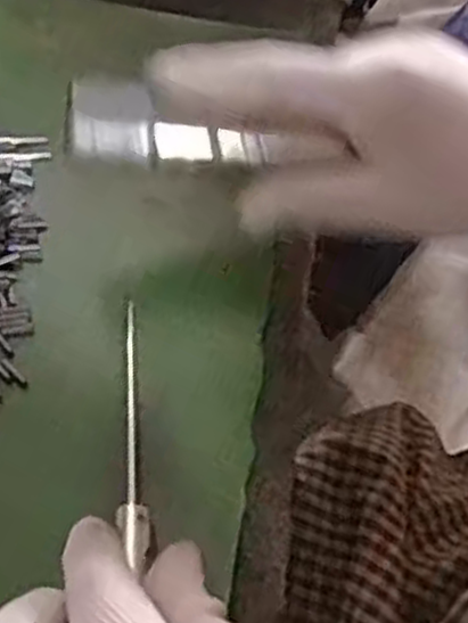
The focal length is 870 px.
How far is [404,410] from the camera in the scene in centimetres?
51.5

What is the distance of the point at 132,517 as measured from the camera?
11.25 inches

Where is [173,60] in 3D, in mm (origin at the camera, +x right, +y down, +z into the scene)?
(-22, -91, 308)

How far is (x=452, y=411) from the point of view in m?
0.693

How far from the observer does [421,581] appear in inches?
16.50

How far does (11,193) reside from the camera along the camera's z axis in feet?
1.182

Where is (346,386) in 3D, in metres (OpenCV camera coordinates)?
(0.081, 0.053, 0.658)

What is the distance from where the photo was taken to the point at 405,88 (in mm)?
297

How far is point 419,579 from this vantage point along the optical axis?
41.9 cm

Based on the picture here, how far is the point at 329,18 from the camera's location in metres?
0.430

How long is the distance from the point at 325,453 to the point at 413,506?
47 mm

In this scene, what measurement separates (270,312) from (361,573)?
5.78 inches

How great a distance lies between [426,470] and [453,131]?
223mm

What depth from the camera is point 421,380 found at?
66.9cm

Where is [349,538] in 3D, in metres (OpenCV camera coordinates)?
(0.053, 0.105, 0.429)
